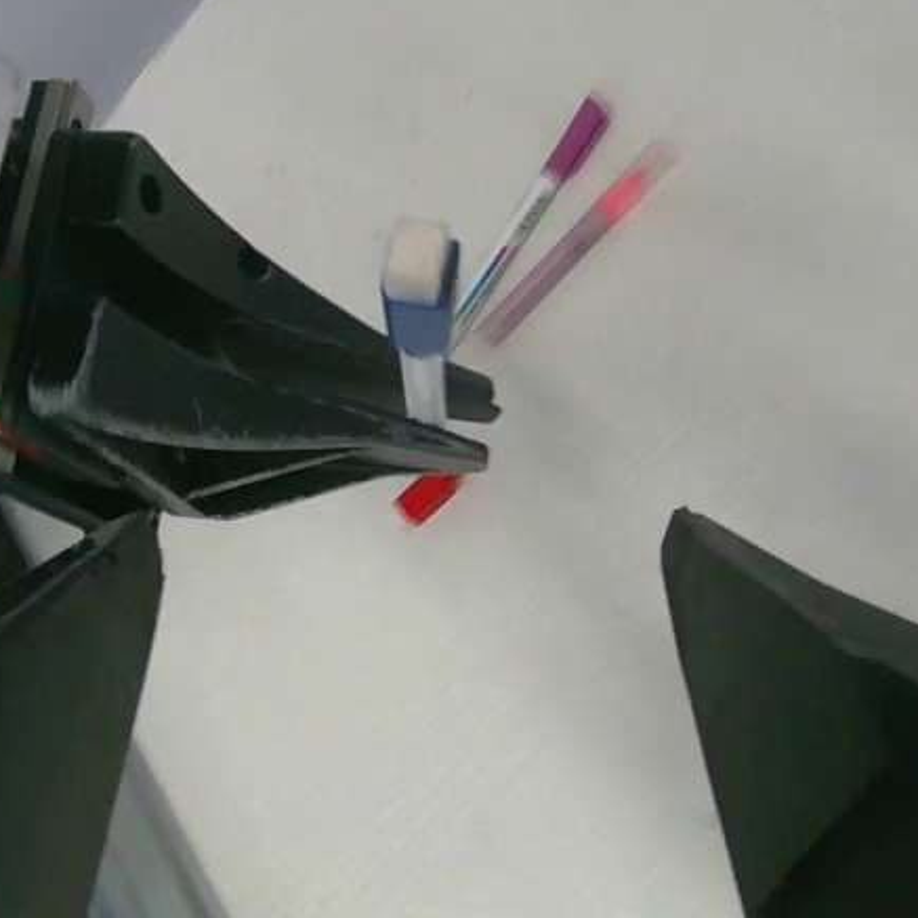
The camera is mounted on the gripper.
<question>Does shifting the pale pink pen at (622, 194) leftward increase its distance from the gripper?
A. Yes
B. No</question>
<answer>B. No</answer>
<question>Looking at the image, is the magenta-capped pen at (587, 129) to the left or to the right of the gripper's fingertips?
A. right
B. left</question>
<answer>A. right</answer>
